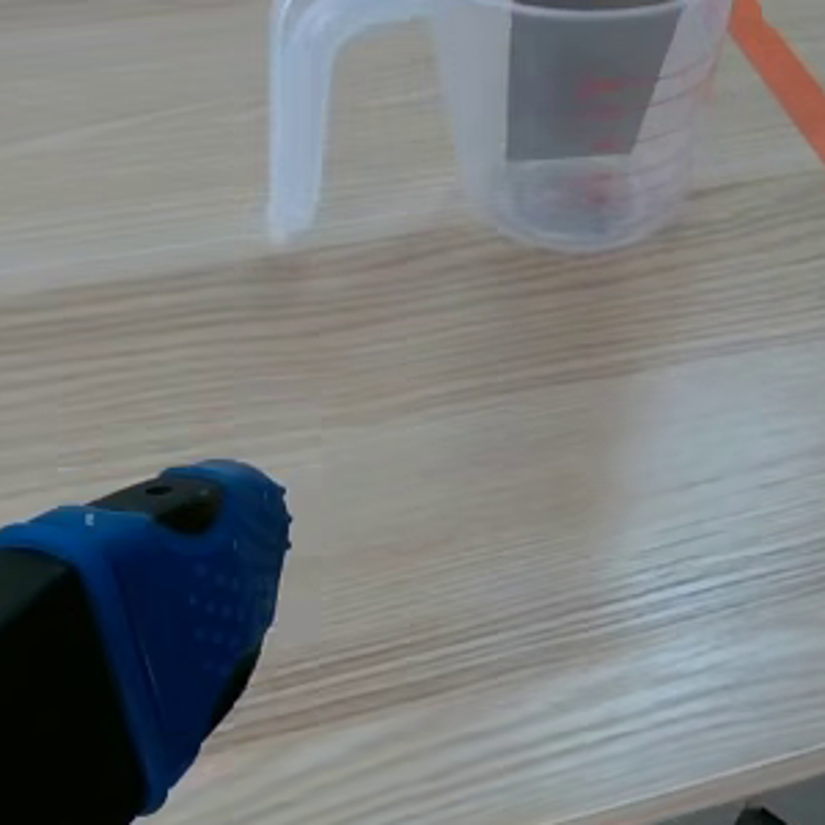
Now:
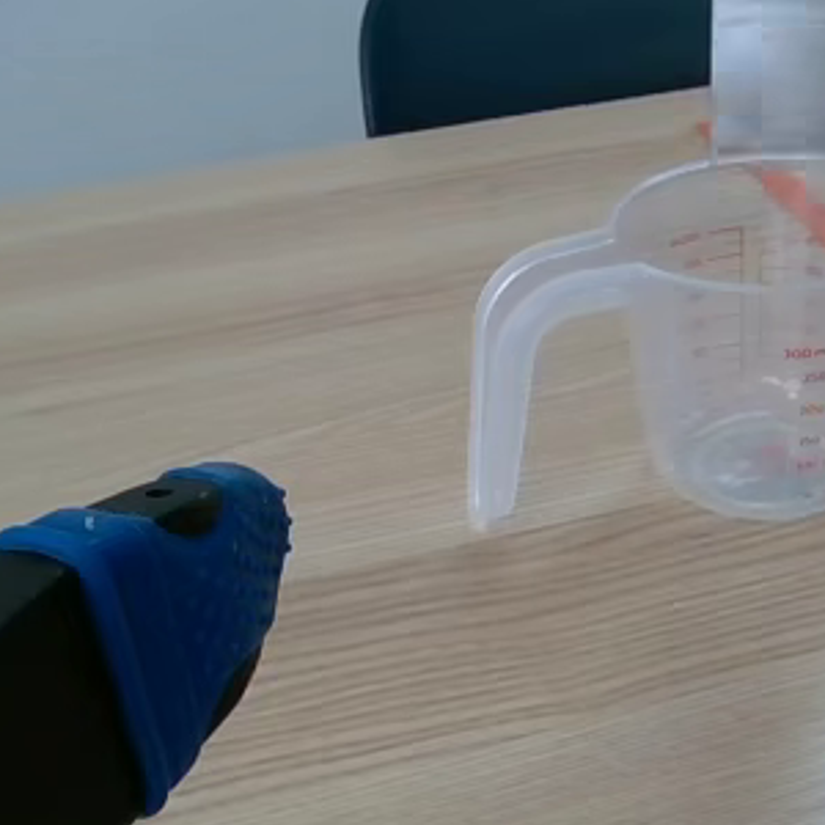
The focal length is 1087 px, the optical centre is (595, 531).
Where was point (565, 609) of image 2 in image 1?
[362, 327]
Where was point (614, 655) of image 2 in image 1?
[405, 374]
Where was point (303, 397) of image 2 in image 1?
[106, 88]
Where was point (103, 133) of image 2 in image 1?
out of view
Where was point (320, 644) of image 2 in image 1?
[115, 349]
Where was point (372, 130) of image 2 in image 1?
out of view
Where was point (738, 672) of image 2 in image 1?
[520, 396]
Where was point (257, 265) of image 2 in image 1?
out of view
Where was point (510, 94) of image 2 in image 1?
out of view
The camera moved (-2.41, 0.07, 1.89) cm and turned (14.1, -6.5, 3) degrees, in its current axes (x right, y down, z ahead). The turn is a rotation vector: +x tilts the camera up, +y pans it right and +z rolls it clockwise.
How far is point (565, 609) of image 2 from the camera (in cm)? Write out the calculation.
In image 1: (362, 327)
Lens distortion: small
With the camera's turn undone = (362, 327) rotated by (-14.1, 6.5, -3) degrees = (488, 607)
Shift in x = 488 − 565 = -77 px
Pixels from centre = 488 − 595 = -107 px
Depth = (focal length × move right − pixels from centre × move ahead) / shift = (1087 × (-2.41) − (-107) × 1.89) / (-77) = (-2619.67 − (-202.23)) / (-77) = -2417.44 / (-77) = 31.4 cm
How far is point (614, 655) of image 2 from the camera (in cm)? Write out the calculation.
In image 1: (405, 374)
Lens distortion: small
With the camera's turn undone = (405, 374) rotated by (-14.1, 6.5, -3) degrees = (530, 650)
Shift in x = 530 − 614 = -84 px
Pixels from centre = 530 − 595 = -65 px
Depth = (focal length × move right − pixels from centre × move ahead) / shift = (1087 × (-2.41) − (-65) × 1.89) / (-84) = (-2619.67 − (-122.85)) / (-84) = -2496.82 / (-84) = 29.7 cm
